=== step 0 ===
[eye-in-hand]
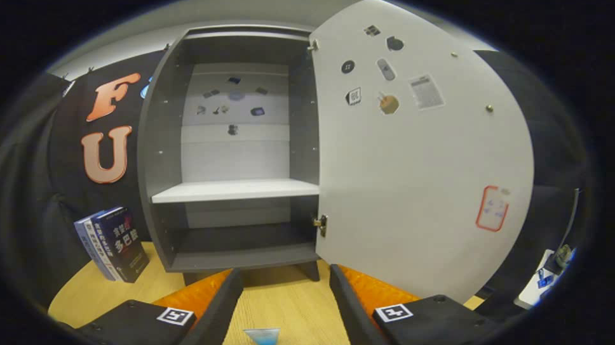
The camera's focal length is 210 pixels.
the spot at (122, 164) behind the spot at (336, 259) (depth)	24.0 cm.
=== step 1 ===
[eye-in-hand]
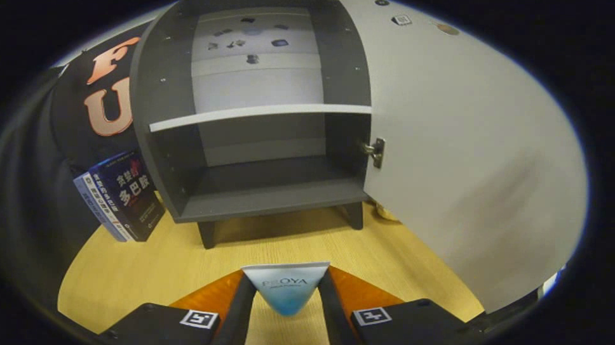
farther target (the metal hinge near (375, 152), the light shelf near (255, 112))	The metal hinge.
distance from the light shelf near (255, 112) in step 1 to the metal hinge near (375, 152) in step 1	21.3 cm.
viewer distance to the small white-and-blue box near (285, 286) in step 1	12.0 cm.
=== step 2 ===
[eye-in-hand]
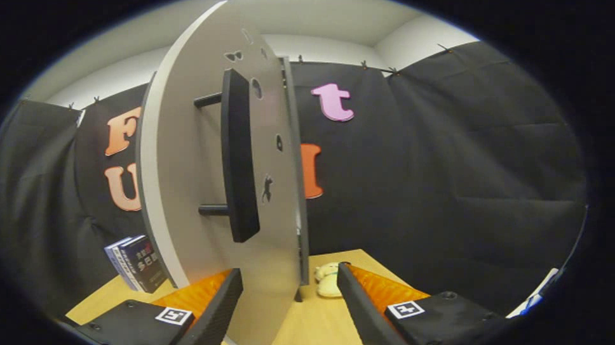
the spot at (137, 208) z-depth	80.4 cm.
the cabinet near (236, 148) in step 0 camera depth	68.2 cm.
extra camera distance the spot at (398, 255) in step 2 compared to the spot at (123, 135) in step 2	25.9 cm.
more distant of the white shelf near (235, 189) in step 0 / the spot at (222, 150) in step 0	The spot at (222, 150) in step 0.
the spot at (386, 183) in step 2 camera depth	108.5 cm.
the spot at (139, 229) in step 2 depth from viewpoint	79.9 cm.
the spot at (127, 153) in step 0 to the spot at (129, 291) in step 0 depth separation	33.1 cm.
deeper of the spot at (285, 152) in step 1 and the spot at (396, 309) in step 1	The spot at (285, 152) in step 1.
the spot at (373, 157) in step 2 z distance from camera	108.5 cm.
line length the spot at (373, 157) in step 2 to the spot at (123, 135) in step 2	139.1 cm.
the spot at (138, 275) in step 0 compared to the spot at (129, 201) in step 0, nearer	The spot at (138, 275) in step 0.
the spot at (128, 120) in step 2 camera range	79.9 cm.
